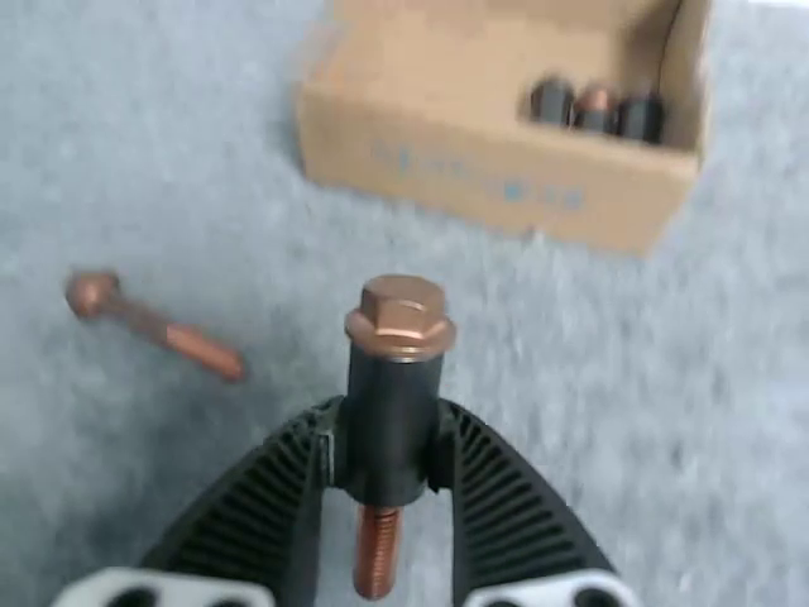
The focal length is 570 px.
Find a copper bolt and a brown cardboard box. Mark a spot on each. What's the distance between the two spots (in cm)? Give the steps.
Copper bolt: at (94, 296), depth ≈ 21.8 cm
Brown cardboard box: at (402, 119), depth ≈ 21.6 cm
Difference across the image ≈ 13.5 cm
Depth difference = 21.8 − 21.6 = 0.2 cm
Total distance = √(difference across the image² + depth difference²) = √(13.5² + 0.2²) = 13.5 cm
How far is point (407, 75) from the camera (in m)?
0.305
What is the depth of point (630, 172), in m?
0.208
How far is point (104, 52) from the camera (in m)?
0.320
